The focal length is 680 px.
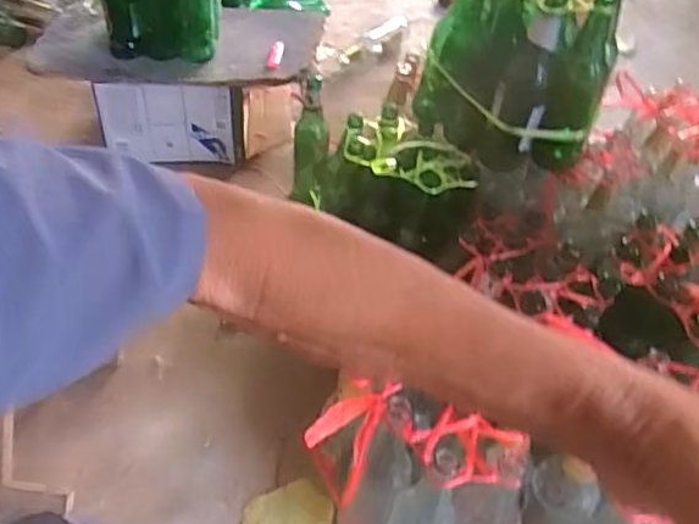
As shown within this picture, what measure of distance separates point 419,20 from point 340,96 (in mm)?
414

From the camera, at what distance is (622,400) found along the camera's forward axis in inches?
12.11

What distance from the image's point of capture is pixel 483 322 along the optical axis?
0.33 metres

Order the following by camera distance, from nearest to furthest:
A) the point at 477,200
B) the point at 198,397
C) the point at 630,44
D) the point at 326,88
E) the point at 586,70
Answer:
the point at 586,70 → the point at 198,397 → the point at 477,200 → the point at 326,88 → the point at 630,44

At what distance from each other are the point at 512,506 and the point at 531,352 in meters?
0.50

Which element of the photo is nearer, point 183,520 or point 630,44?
point 183,520

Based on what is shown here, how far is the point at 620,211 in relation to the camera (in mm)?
1104

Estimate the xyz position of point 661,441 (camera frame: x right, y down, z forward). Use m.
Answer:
(0.122, 0.070, 0.295)

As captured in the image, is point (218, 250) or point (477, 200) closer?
point (218, 250)

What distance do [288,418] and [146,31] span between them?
72.0cm

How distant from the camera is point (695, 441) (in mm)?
287

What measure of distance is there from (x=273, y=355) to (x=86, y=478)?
32.4 centimetres

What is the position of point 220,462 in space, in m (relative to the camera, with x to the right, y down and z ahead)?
(-0.175, 0.266, 0.922)

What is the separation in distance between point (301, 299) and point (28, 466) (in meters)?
0.78

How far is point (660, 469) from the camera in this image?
0.966 feet

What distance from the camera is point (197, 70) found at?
1.17 metres

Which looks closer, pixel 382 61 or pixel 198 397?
pixel 198 397

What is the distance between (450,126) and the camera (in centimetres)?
104.9

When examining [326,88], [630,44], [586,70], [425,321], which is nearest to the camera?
[425,321]

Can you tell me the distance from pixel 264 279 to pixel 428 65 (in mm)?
789

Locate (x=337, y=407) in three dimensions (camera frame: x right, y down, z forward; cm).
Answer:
(-1.4, 13.9, 67.7)

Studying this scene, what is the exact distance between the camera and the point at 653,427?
298 mm

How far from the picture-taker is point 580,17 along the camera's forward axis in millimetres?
928
